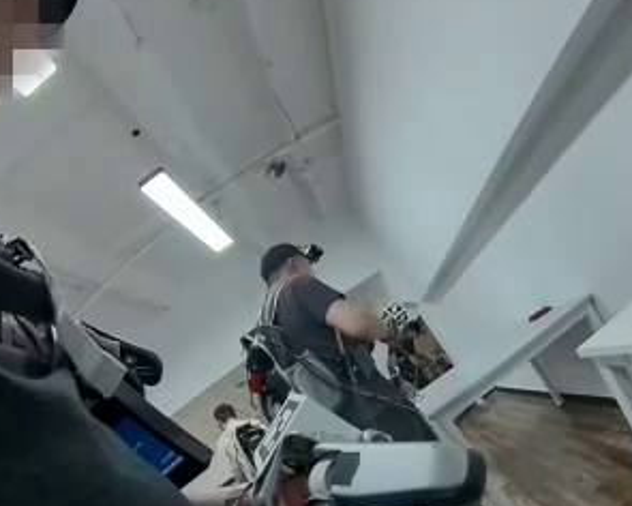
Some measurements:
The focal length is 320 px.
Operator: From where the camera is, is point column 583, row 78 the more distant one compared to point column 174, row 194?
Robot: no
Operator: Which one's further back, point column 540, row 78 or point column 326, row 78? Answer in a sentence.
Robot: Of point column 540, row 78 and point column 326, row 78, the one sitting further away is point column 326, row 78.
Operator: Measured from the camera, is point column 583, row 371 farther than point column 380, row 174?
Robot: no
